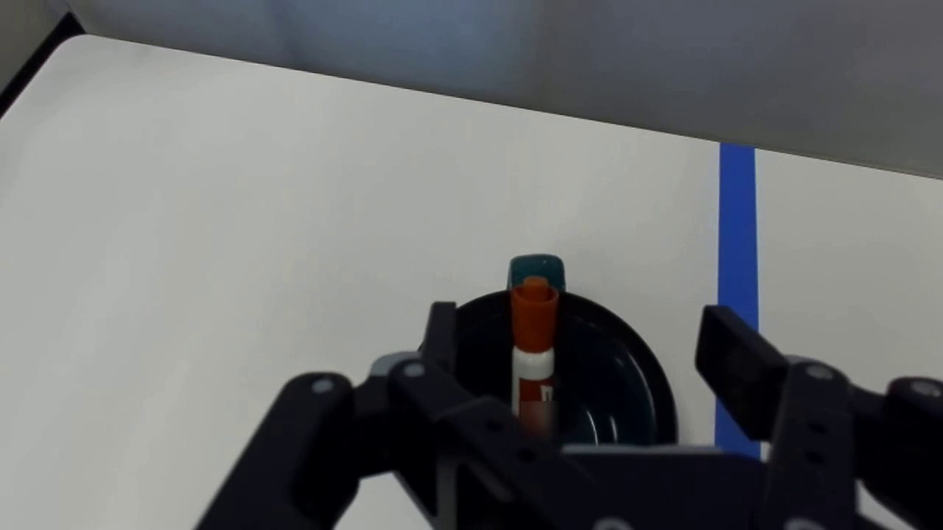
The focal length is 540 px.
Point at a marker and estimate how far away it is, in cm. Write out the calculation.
Location: (535, 297)
Edges: (513, 356), (554, 356)
Span in pixels = 554 - 513 = 41 px
Real span ≈ 1.6 cm
Distance = focal length · real span / span in pixels = 540 · 1.6 / 41 = 21.1 cm
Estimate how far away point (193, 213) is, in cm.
34.7
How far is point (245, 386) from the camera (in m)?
0.298
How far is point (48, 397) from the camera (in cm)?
29.4
